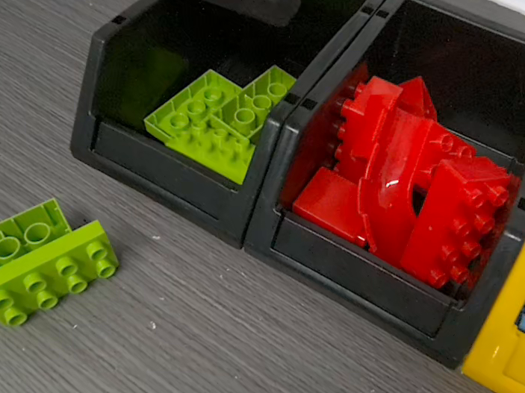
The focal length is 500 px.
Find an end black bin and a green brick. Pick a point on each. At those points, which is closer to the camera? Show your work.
End black bin: at (503, 82), depth ≈ 30.9 cm
Green brick: at (55, 271), depth ≈ 25.8 cm
Compare the depths: 25.8 < 30.9
Closer to the camera: green brick
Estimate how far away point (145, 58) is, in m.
0.304
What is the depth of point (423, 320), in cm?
23.2
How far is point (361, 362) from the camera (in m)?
0.262
